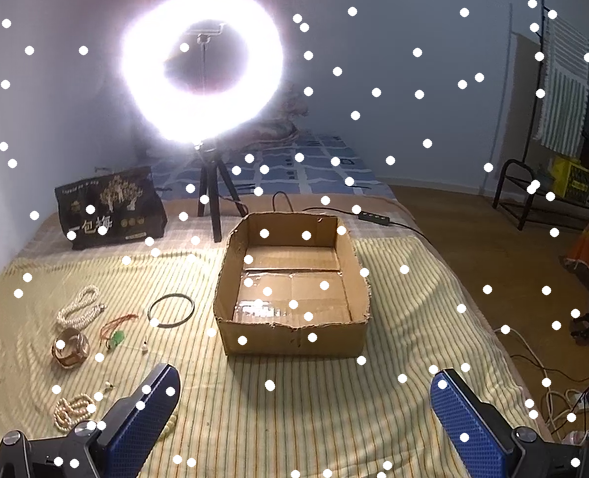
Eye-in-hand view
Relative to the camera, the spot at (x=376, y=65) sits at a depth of 1580 mm.
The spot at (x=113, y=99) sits 981 mm from the camera.
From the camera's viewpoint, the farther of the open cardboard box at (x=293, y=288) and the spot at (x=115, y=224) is the spot at (x=115, y=224).
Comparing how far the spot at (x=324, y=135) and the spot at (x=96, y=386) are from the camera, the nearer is the spot at (x=96, y=386).
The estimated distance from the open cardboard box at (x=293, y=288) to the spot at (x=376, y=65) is 1690 mm.
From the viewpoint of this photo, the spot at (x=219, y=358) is 327 mm away.
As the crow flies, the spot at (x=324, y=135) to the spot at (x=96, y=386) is 1678 mm.
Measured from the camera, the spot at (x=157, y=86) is 463 mm away.
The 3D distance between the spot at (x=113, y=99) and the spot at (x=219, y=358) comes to 1171 mm.
